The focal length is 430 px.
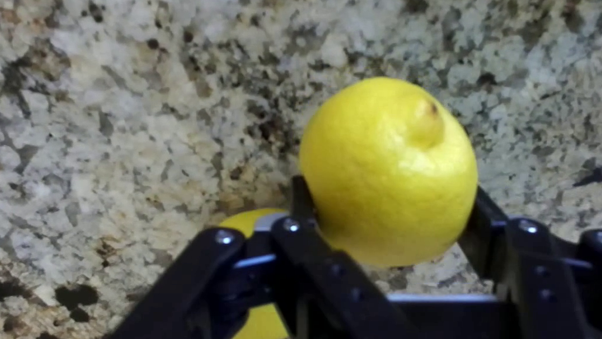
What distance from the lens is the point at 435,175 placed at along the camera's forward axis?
128 mm

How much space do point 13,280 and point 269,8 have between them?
0.637 ft

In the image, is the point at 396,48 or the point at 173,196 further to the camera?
the point at 173,196

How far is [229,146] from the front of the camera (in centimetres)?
19.6

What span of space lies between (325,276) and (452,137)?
0.067 m

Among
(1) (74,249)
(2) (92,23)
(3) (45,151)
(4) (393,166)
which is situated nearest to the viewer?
(4) (393,166)

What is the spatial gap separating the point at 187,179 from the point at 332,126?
94 millimetres

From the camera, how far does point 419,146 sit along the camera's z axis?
128 mm

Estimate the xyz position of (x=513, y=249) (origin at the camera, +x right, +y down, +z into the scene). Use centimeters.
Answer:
(5.4, 2.0, 10.8)

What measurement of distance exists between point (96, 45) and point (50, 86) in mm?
28

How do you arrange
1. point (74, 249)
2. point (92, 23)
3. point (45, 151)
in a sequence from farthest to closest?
point (74, 249)
point (45, 151)
point (92, 23)

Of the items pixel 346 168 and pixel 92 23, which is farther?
pixel 92 23

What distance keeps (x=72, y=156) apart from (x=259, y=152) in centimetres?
8.5

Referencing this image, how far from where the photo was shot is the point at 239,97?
0.186 metres

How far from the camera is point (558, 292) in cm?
8.9

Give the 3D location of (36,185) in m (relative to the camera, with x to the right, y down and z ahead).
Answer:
(-0.124, 0.007, 0.203)

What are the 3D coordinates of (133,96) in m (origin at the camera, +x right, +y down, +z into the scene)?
(-0.072, -0.031, 0.185)

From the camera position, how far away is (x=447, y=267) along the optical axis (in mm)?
232

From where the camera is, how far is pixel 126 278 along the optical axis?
0.230 meters

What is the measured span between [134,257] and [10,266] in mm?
64

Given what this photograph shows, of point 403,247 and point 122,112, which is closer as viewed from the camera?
point 403,247

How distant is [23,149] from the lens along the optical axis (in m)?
0.194

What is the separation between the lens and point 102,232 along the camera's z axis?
21.6 cm
